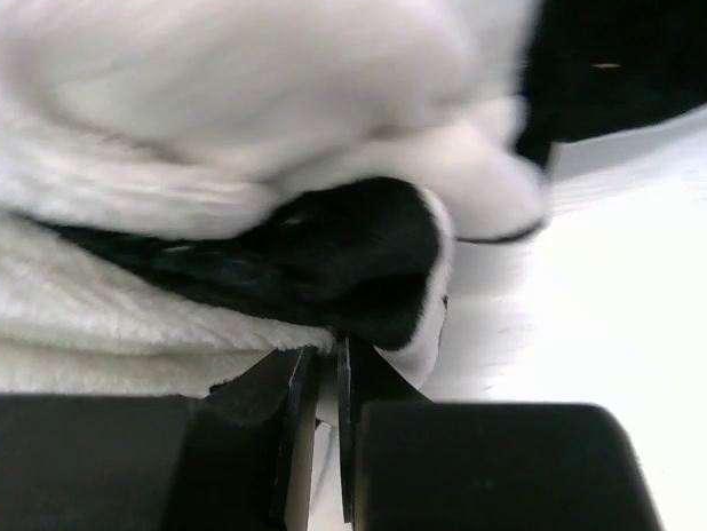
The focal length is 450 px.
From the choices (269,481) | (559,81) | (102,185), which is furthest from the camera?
(559,81)

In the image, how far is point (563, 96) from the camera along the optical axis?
0.168 metres

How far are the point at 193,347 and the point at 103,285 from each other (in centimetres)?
2.5

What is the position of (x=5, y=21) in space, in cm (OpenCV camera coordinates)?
(-6.0, -4.2, 7.6)

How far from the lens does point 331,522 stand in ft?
0.696

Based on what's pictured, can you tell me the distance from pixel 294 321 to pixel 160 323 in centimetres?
3.1

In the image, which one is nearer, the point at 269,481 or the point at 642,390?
the point at 269,481

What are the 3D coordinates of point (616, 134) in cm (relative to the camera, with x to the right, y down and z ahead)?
(11.3, -5.7, 19.3)

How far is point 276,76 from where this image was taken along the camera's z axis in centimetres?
8.6

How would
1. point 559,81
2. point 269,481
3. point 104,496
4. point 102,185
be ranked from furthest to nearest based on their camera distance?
point 559,81
point 102,185
point 269,481
point 104,496

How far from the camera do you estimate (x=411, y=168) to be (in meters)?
0.108

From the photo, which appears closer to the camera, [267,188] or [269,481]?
[269,481]

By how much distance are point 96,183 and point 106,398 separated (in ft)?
0.226

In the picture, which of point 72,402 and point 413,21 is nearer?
point 72,402

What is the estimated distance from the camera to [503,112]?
0.392ft

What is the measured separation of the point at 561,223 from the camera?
0.196m

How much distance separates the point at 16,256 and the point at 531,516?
0.111 meters

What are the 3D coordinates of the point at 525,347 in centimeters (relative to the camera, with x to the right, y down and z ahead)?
(7.6, 3.6, 19.7)

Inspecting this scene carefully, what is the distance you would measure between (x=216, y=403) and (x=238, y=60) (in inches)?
2.43

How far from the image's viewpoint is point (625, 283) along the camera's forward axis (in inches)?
7.45

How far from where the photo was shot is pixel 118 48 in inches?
3.09

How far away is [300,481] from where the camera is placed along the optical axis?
104 mm

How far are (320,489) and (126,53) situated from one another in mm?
199
